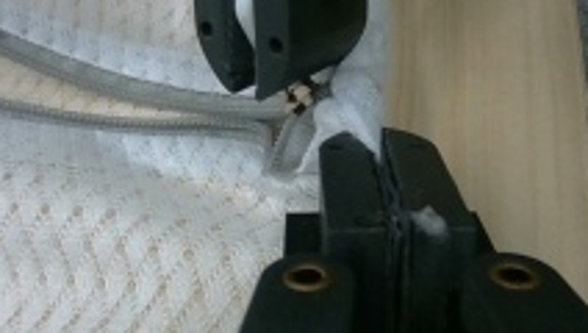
Q1. which of the grey zipper track located at [18, 51] and point [384, 26] does the camera see from farther away
A1. the grey zipper track located at [18, 51]

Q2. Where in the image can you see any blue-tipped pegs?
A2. not visible

